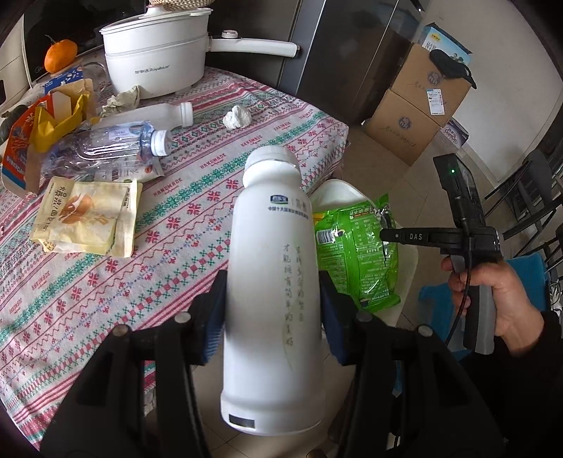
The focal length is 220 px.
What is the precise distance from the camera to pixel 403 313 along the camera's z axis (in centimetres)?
53.7

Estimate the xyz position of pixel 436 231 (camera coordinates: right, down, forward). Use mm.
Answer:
(154, 10, 160)

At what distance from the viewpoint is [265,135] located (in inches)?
12.38

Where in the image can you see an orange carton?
(31, 141)

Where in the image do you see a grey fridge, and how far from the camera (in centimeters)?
[351,53], 47.5 centimeters

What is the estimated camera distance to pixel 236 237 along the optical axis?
113 millimetres

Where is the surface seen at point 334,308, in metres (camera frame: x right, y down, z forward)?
(0.027, 0.037, 0.084)

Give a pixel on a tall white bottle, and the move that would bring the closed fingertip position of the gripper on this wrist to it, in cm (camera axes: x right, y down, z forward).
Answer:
(273, 268), offset (0.1, -1.4, -3.4)

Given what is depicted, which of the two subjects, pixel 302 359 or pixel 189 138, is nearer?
pixel 302 359

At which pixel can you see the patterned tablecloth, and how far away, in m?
(176, 218), 0.218 m

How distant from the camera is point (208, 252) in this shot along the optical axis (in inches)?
8.12

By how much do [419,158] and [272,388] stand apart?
1415mm

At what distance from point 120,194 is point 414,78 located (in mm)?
1108

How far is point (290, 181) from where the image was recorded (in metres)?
0.132

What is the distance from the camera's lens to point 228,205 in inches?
9.38

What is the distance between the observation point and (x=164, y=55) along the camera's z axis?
25.1 cm

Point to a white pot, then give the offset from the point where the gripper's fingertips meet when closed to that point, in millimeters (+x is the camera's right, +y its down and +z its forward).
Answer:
(158, 62), offset (-195, -307, 127)

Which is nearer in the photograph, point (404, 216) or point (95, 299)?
point (95, 299)

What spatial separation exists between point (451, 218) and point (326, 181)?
38.52 inches

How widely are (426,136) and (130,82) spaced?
1.151 m

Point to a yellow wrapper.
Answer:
[84,215]

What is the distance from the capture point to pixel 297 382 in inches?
2.83

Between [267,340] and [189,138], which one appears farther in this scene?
[189,138]
